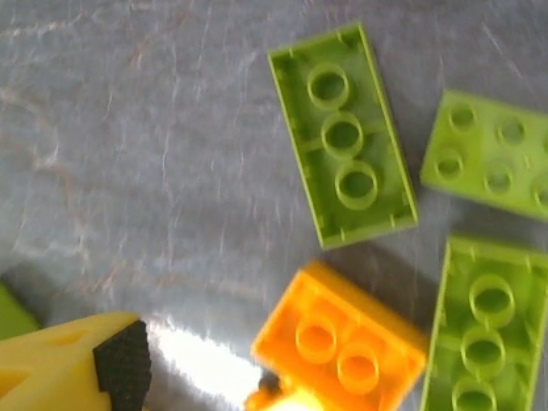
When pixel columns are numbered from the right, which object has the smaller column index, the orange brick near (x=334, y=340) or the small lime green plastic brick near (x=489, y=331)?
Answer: the small lime green plastic brick
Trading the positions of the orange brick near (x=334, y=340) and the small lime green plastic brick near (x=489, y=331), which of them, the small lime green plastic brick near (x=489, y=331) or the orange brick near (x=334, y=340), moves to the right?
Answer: the orange brick
